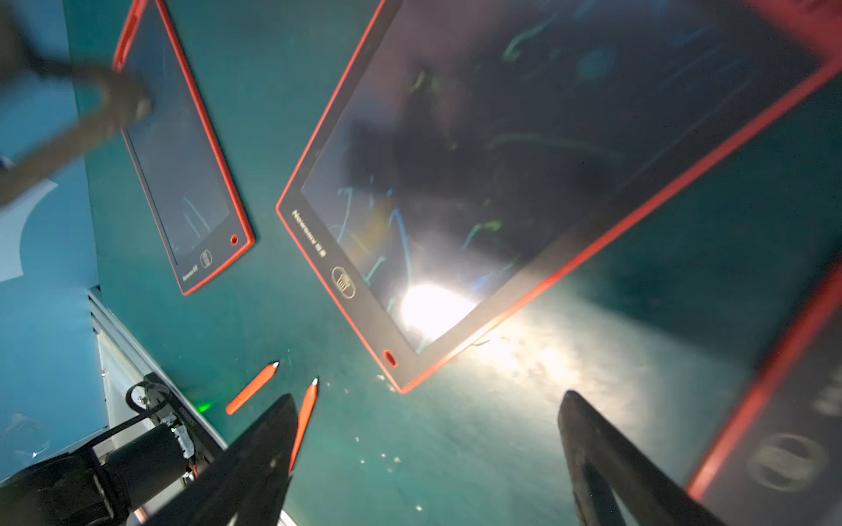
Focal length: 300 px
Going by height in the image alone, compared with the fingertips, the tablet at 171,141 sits higher.
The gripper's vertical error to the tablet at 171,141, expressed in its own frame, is 50 mm up.
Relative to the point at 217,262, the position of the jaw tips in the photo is lower.
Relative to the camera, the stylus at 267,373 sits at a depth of 250 mm.
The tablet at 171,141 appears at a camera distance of 261 mm.
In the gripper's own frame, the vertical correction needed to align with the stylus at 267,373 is 112 mm down.
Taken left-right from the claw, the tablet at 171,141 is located 228 mm left.
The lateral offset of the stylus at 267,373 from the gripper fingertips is 136 mm left.
